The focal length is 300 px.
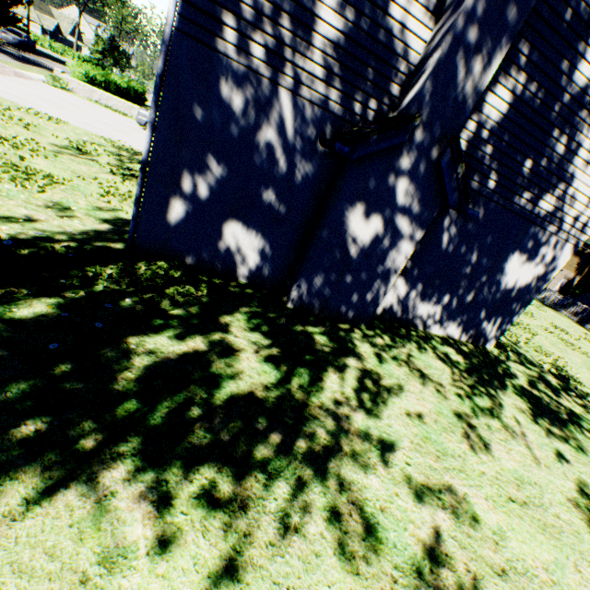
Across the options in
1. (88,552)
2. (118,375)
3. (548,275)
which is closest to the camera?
(88,552)

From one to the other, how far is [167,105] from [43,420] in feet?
14.7

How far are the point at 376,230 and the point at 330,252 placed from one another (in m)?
0.98

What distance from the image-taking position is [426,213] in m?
5.70

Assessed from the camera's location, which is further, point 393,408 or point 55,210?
point 55,210

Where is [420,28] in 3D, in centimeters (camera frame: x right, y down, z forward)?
(200, -423, 468)

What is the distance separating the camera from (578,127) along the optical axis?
19.9ft

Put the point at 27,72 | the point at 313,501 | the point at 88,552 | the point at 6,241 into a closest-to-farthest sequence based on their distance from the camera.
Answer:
the point at 88,552, the point at 313,501, the point at 6,241, the point at 27,72

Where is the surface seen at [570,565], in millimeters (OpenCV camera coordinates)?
(3228, 3174, 3461)

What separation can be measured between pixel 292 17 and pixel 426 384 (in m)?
6.48

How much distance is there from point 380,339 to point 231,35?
600 cm

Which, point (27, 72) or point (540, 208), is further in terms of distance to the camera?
point (27, 72)

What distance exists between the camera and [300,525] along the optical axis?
2656 millimetres

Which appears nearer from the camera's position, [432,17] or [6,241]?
[6,241]

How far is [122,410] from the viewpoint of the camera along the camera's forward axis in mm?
2902

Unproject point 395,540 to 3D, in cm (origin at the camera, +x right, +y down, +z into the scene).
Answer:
(99, 241, 289)

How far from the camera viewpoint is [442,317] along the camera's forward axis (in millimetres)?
8117

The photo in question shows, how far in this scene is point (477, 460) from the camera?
4406 millimetres

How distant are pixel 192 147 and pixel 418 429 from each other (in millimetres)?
5757

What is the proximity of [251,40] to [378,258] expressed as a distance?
417cm

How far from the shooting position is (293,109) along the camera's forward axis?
4.90 meters

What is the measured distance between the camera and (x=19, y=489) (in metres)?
2.12

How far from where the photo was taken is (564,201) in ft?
22.8
